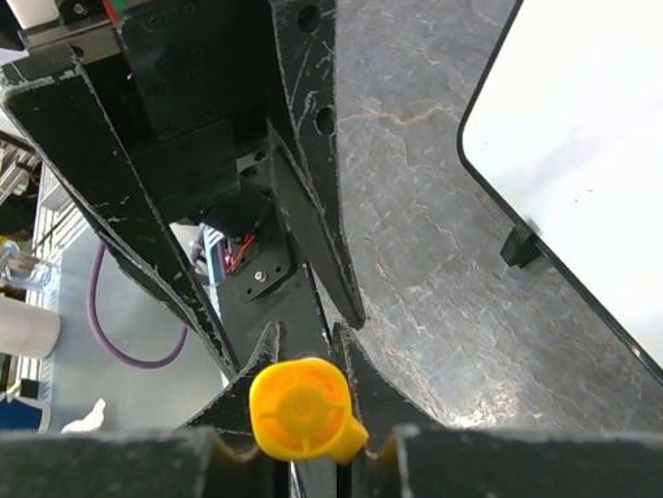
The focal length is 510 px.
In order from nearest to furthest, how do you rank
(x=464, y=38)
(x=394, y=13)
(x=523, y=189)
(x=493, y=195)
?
(x=523, y=189) → (x=493, y=195) → (x=464, y=38) → (x=394, y=13)

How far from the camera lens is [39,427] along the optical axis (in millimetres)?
654

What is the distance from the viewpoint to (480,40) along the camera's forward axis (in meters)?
0.45

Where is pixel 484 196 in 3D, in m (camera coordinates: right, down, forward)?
(0.114, -0.039, 0.384)

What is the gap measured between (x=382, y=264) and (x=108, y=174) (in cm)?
29.8

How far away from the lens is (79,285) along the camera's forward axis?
2.524 feet

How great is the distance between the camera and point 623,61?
0.27 m

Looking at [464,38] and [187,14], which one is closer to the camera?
[187,14]

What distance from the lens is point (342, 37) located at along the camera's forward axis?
1.902 feet

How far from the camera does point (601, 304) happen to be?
0.905 ft

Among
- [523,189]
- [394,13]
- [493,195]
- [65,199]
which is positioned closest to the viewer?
[523,189]

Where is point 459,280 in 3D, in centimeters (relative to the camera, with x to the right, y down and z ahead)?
(9.3, 2.3, 37.1)

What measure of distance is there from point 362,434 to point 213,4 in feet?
0.40

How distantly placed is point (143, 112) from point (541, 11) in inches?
10.07

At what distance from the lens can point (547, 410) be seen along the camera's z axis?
300 millimetres

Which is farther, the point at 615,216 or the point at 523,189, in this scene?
the point at 523,189

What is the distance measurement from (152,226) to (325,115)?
0.07 m

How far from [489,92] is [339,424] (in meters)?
0.32

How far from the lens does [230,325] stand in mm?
509

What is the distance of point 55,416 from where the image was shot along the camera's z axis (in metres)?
0.67

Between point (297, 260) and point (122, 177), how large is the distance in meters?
0.34

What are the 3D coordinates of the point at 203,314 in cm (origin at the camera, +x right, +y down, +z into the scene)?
(-4.3, 2.2, 16.9)

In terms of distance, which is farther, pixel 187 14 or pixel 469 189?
pixel 469 189
